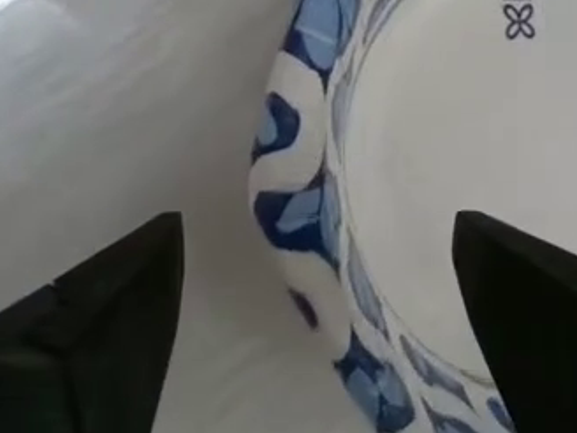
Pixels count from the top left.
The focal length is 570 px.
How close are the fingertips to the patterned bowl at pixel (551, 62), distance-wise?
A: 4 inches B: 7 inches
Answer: A
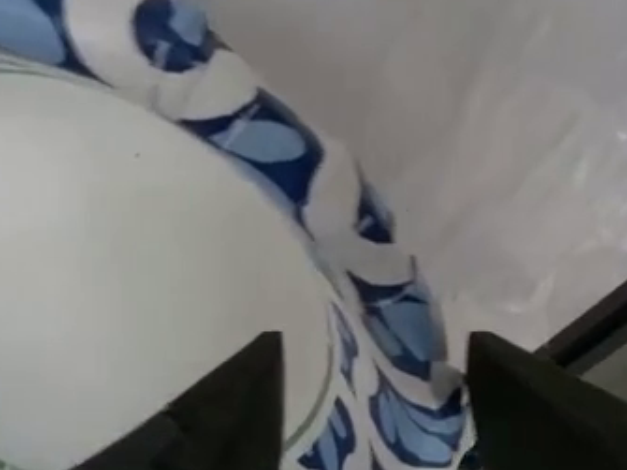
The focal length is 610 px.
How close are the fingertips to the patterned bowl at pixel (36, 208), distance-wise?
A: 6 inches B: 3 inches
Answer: B
